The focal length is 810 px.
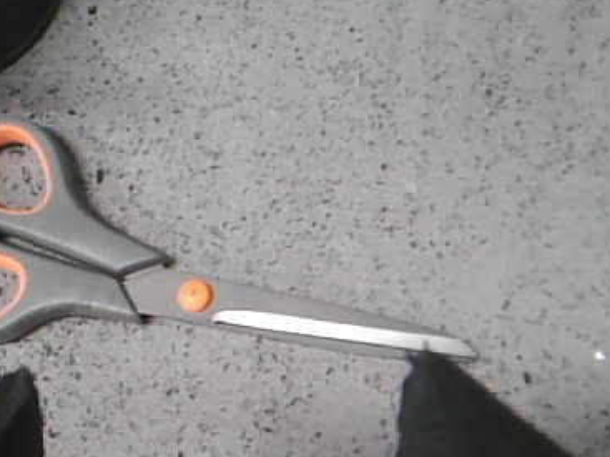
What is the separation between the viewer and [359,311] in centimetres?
23.9

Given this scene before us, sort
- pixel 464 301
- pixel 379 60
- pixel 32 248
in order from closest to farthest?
pixel 464 301 < pixel 32 248 < pixel 379 60

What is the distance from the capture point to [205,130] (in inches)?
11.07

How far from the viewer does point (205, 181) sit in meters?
0.271

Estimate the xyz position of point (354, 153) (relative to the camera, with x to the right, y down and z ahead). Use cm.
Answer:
(1.6, -2.4, 26.7)

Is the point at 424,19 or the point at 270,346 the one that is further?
the point at 424,19

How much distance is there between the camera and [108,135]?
11.30 inches

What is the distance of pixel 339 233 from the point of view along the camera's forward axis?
0.254m

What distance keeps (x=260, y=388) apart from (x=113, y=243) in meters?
0.065

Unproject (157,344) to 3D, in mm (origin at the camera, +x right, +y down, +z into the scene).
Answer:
(-45, 36, 246)

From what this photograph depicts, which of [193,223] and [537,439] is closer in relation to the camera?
[537,439]

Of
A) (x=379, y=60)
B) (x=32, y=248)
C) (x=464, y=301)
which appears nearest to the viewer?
(x=464, y=301)

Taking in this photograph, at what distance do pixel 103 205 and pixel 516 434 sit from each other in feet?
0.671

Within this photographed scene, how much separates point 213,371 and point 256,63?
0.376 feet

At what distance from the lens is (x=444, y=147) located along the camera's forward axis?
263 millimetres

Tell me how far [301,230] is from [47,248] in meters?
0.083

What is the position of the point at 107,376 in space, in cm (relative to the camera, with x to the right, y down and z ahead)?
(-6.0, 4.5, 24.4)

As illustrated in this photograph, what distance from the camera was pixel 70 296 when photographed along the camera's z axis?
0.808ft

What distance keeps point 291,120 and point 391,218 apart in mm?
52

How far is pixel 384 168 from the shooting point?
26.3 cm

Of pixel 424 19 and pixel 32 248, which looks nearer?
pixel 32 248

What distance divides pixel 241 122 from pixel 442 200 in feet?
0.244

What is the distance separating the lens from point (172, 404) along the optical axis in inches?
9.31
